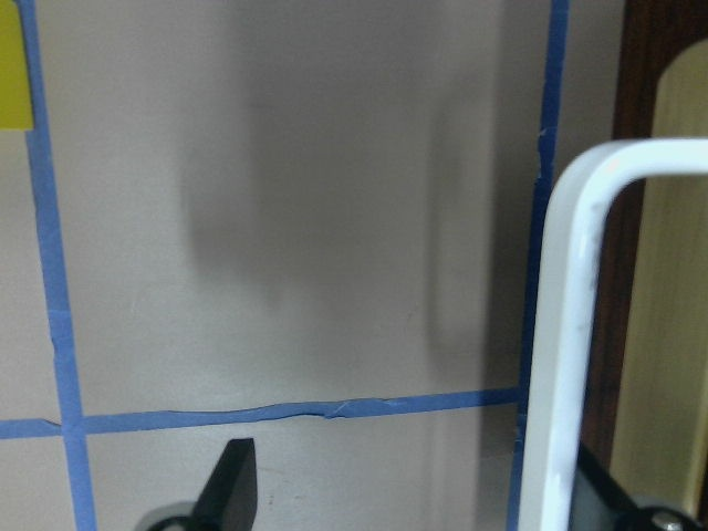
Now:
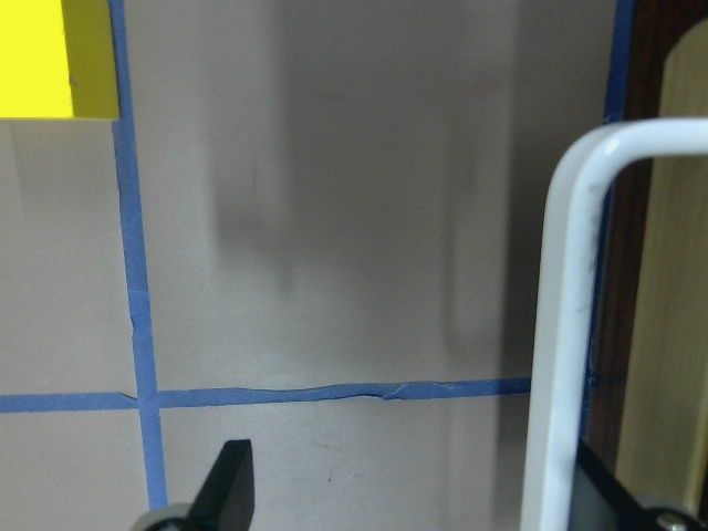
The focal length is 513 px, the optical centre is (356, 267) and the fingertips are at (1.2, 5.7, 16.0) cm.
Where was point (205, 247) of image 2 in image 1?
[130, 264]
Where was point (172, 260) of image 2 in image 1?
[95, 278]
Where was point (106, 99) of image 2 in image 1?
[17, 107]
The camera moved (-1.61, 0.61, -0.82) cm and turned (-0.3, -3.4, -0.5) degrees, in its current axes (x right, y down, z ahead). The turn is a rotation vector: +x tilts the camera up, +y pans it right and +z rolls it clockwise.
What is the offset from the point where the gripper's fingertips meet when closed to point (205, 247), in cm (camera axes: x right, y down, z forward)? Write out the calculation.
Same point in image 1: (130, 264)
Lens distortion: small
Without the rotation = (130, 264) rotated by (0.3, 3.4, 0.5) degrees = (165, 260)
Disparity in x = 165 - 205 = -40 px
Pixels from centre = 165 - 356 = -191 px
Depth = (focal length * move right - pixels from centre * move ahead) / disparity = (513 * (-1.61) - (-191) * (-0.82)) / (-40) = (-825.93 - 156.62) / (-40) = -982.55 / (-40) = 24.6 cm
Right of the camera = (x - centre x) * depth / focal length = (205 - 356) * 24.6 / 513 = -7.2 cm
Down from the camera = (y - centre y) * depth / focal length = (247 - 267) * 24.6 / 513 = -1.0 cm
From the fingertips = (right, down, depth) - fingertips = (-7.2, -1.0, 24.6) - (1.2, 5.7, 16.0) = (-8.4, -6.7, 8.6) cm
Between the fingers? no
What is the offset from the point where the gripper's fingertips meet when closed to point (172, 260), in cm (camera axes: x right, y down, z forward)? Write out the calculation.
Same point in image 1: (95, 278)
Lens distortion: small
Without the rotation = (95, 278) rotated by (0.3, 3.4, 0.5) degrees = (132, 273)
Disparity in x = 132 - 172 = -40 px
Pixels from centre = 132 - 356 = -224 px
Depth = (focal length * move right - pixels from centre * move ahead) / disparity = (513 * (-1.61) - (-224) * (-0.82)) / (-40) = (-825.93 - 183.68) / (-40) = -1009.61 / (-40) = 25.2 cm
Right of the camera = (x - centre x) * depth / focal length = (172 - 356) * 25.2 / 513 = -9.0 cm
Down from the camera = (y - centre y) * depth / focal length = (260 - 267) * 25.2 / 513 = -0.3 cm
From the fingertips = (right, down, depth) - fingertips = (-9.0, -0.3, 25.2) - (1.2, 5.7, 16.0) = (-10.2, -6.0, 9.2) cm
Between the fingers? no
